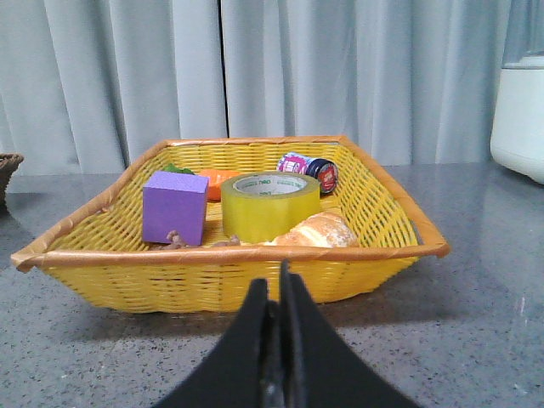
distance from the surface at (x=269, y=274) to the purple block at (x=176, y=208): 0.170 m.
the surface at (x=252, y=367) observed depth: 0.071 m.
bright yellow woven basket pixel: (x=229, y=276)
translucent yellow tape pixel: (x=272, y=206)
